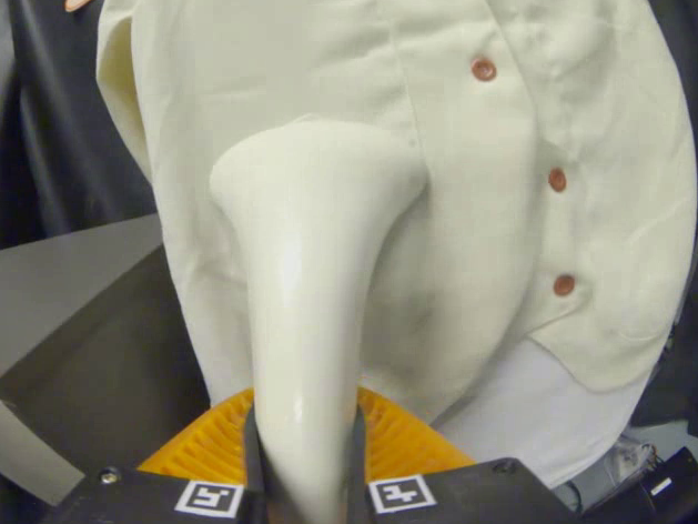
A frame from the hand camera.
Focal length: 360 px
Hey, which is nearer the camera, the cream button-up shirt seen at [280, 49] or the spot at pixel [456, 296]? Answer in JSON.
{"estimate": "cream button-up shirt seen at [280, 49]"}
what is distance of the spot at pixel [393, 335] to the camera
I need it in centimetres. Answer in JSON.
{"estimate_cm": 21.5}
What's the distance to the spot at pixel [431, 50] from the camera position? I need it in centimetres. Answer in JSON.
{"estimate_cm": 16.1}
Please report the distance between the lens and the spot at pixel [533, 30]. I need it in centimetres. Answer in JSON.
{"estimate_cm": 15.2}
Estimate how far from the lens the spot at pixel [211, 49] is. I need it in centimetres. Answer in JSON.
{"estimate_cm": 16.5}
